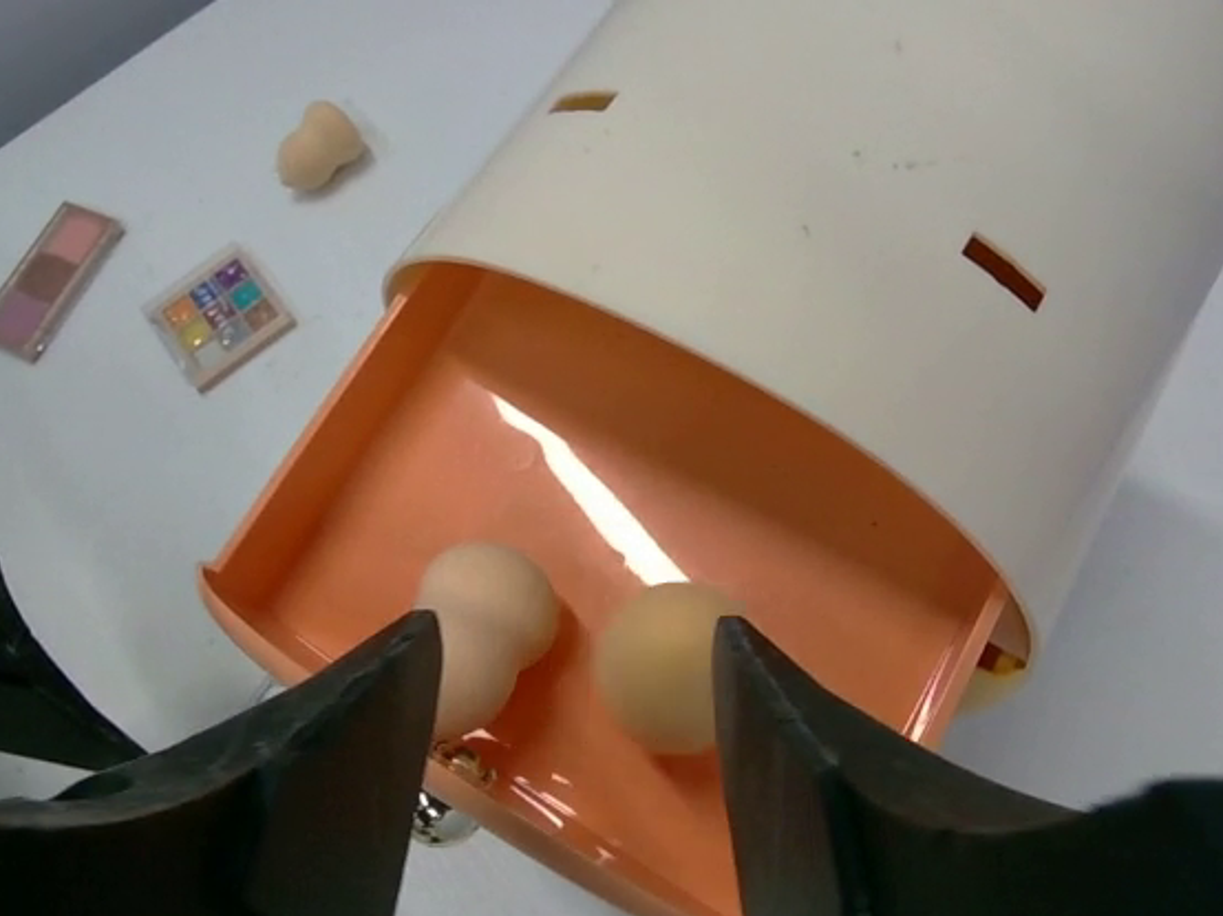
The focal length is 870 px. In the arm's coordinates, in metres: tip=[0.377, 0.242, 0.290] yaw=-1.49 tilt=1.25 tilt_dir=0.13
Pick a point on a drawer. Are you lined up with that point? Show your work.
Drawer: at (312, 541)
Where the gripper would land, going straight down: (623, 705)
Offset right in the picture ≈ -0.097 m
Offset up in the picture ≈ 0.053 m
Picture right, in the arm's axes = (cos(yaw), sin(yaw)) = (cos(-1.49), sin(-1.49)) = (0.081, -0.997)
Picture up, in the arm's axes = (-sin(yaw), cos(yaw)) = (0.997, 0.081)
Move = offset right · picture right + offset up · picture up = -0.097 · (0.081, -0.997) + 0.053 · (0.997, 0.081) = (0.045, 0.101) m
Goal = tip + move = (0.377, 0.242) + (0.045, 0.101) = (0.422, 0.343) m
Length of the move = √(0.045² + 0.101²) = 0.111 m
Lined up (within 0.02 m)? 0.111 ≥ 0.02, so no
